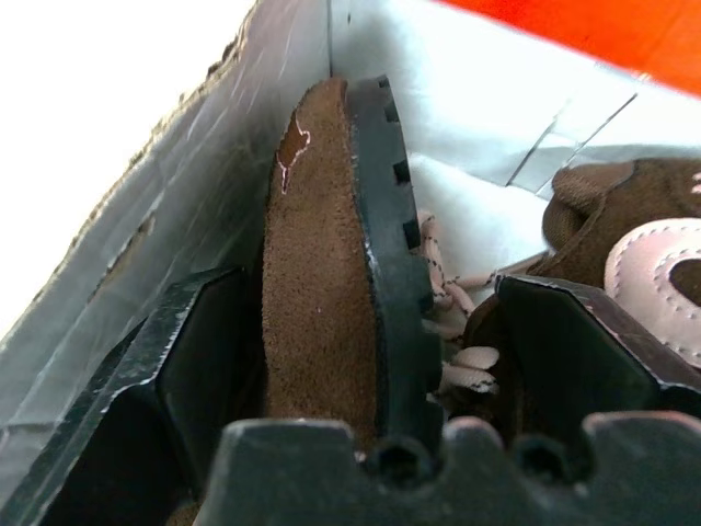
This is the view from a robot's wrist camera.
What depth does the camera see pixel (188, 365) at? Its depth is about 2.6 inches.
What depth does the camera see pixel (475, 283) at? Its depth is about 5.0 inches.
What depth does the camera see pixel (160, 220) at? Its depth is about 3.1 inches.
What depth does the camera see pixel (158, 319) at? Its depth is about 2.7 inches.
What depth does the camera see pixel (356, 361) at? Its depth is about 2.7 inches.
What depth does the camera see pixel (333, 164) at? Its depth is about 3.3 inches.
